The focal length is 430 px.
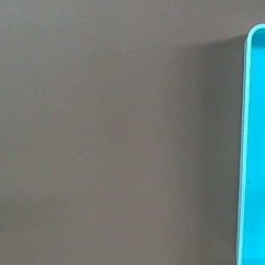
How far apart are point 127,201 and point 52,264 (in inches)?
5.61

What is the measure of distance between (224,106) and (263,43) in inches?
3.44

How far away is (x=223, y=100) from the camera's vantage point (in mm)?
511

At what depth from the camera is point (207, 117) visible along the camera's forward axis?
20.44 inches

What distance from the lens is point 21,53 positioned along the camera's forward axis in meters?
0.53

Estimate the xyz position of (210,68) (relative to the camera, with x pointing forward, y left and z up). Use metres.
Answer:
(0.504, -0.093, 0.076)

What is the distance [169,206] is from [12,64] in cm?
26.1

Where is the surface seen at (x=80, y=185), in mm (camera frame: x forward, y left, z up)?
(565, 65, -68)

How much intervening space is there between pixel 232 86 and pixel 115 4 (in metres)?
0.17

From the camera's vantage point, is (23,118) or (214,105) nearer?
(214,105)

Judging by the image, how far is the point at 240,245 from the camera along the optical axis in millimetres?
466

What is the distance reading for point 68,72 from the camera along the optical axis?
531 mm

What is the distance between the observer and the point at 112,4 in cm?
50.4

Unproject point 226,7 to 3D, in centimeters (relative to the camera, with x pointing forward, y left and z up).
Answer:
(48.5, -10.8, 14.5)

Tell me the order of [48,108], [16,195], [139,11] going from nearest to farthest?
[139,11] < [48,108] < [16,195]

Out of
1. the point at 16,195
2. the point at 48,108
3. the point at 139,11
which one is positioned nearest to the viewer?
the point at 139,11

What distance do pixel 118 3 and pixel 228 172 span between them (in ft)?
0.80

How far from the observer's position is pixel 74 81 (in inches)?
20.98

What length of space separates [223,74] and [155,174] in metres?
0.15

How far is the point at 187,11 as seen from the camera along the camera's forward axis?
493mm

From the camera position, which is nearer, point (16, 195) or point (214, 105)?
point (214, 105)

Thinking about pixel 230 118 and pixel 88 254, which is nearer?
pixel 230 118

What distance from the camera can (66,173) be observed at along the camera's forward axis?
56.4 centimetres
